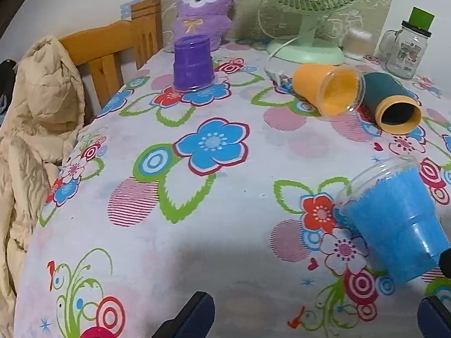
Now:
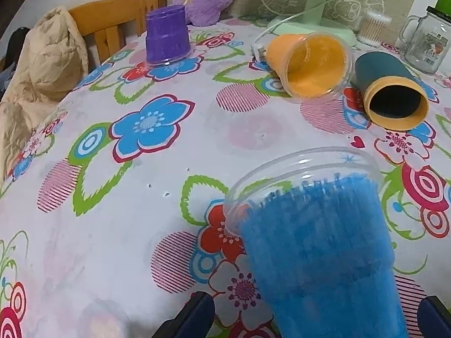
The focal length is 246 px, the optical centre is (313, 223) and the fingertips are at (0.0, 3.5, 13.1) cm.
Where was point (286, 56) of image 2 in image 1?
[321, 87]
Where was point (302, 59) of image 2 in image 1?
[329, 87]
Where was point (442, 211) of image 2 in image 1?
[443, 187]
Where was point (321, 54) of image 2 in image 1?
[339, 81]
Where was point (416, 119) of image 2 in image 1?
[412, 125]
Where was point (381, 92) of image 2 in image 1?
[389, 108]
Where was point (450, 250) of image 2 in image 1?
out of view
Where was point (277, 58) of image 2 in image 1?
[310, 88]
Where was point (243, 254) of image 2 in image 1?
[335, 228]
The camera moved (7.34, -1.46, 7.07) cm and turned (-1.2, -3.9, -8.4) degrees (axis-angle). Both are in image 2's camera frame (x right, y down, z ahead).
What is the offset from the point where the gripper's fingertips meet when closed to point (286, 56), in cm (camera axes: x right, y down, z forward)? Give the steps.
Match in image 1: (321, 87)
Lens distortion: too large to triangulate
Estimated depth ≈ 17.8 cm
Right of the camera ≈ -2.4 cm
Down from the camera ≈ -14.7 cm
Offset = (right, down, depth) - fingertips = (-2.4, -14.7, 17.8) - (0.0, 3.5, 13.1) = (-2.4, -18.2, 4.7) cm
If I closed now, would that point be between the fingertips? no
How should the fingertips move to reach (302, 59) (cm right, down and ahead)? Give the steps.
Match in image 1: (329, 87)
Lens distortion: too large to triangulate
Estimated depth ≈ 23.5 cm
Right of the camera ≈ -1.4 cm
Down from the camera ≈ -18.8 cm
Offset = (right, down, depth) - fingertips = (-1.4, -18.8, 23.5) - (0.0, 3.5, 13.1) = (-1.4, -22.3, 10.4) cm
If I closed now, would that point be between the fingertips? no
